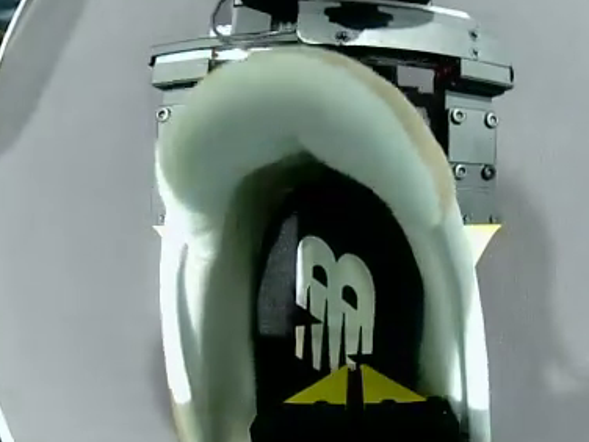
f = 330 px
Please tell me the depth of the spot at pixel (x=83, y=201) as seen from the camera. Roughly is fine.
0.18 m
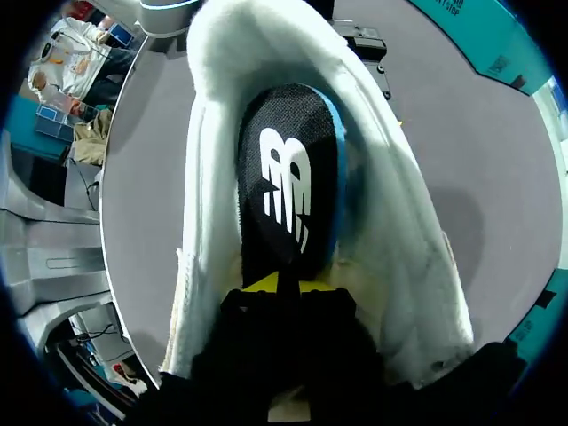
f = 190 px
Please tell me the depth of the spot at pixel (x=144, y=217) as seen from the camera. Roughly is fine.
0.17 m
